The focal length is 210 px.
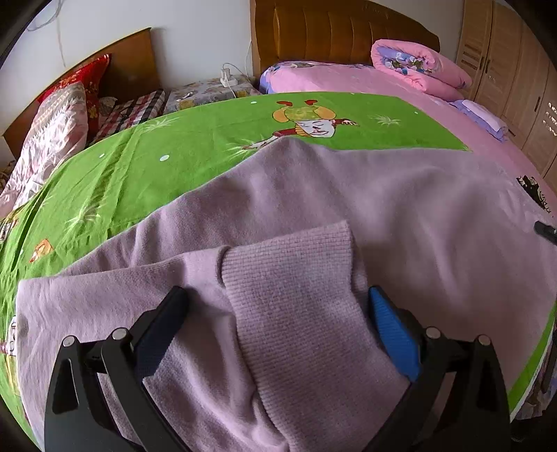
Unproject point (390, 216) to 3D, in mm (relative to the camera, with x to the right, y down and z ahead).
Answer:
(90, -9, 153)

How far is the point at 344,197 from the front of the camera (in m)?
0.161

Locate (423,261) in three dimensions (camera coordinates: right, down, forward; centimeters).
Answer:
(10.9, 2.5, 13.0)

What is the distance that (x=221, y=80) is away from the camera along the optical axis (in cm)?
101.5

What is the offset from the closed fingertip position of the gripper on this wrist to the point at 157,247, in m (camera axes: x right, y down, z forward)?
(-0.082, -0.022, 0.003)

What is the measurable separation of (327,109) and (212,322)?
337mm

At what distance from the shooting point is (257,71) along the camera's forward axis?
42.68 inches

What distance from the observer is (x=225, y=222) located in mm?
147

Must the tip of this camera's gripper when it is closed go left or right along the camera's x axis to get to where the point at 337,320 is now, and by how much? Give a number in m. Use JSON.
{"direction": "right", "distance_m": 0.029}

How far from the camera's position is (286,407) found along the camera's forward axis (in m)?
0.068

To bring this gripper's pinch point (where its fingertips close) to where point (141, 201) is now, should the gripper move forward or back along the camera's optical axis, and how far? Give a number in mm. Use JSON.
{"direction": "forward", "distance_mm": 50}

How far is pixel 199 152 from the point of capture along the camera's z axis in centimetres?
22.7

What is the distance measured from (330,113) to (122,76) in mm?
1367

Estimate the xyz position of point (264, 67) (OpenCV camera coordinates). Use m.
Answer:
(-0.067, -0.968, 1.041)

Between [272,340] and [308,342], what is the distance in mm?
16

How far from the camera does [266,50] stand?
96.5cm

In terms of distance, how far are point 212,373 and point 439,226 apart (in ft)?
0.649

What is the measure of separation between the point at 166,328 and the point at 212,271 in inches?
1.43

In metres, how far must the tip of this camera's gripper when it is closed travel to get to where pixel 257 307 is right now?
0.039

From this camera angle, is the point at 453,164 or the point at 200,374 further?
the point at 453,164

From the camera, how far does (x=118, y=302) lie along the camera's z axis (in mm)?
99

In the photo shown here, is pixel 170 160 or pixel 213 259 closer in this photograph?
pixel 213 259

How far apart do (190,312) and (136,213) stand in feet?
0.405

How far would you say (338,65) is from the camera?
96.7 cm

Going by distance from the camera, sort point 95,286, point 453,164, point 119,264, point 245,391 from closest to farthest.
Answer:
1. point 245,391
2. point 95,286
3. point 119,264
4. point 453,164

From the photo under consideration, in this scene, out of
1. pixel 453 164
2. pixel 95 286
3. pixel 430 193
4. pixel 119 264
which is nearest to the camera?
pixel 95 286

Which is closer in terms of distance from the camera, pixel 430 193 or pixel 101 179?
pixel 430 193
